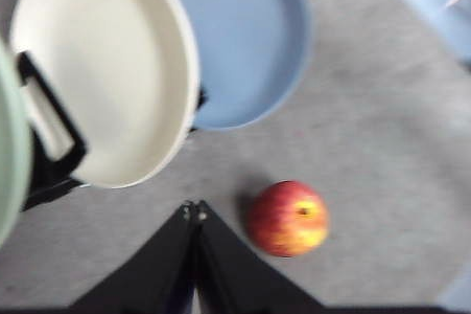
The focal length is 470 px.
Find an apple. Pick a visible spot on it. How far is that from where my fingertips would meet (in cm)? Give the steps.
Where the fingertips would meet: at (194, 216), depth ≈ 13.3 cm
Apple: at (287, 217), depth ≈ 46.3 cm
Forward = object depth - fingertip depth = 46.3 - 13.3 = 33.0 cm
Right of the fingertips ≈ 9.1 cm
Down from the fingertips ≈ 6.7 cm
Total distance = √(forward² + right² + down²) = √(33.0² + 9.1² + 6.7²) = 34.9 cm
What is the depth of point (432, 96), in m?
0.775
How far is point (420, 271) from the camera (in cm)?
57.8
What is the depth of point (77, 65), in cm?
42.8
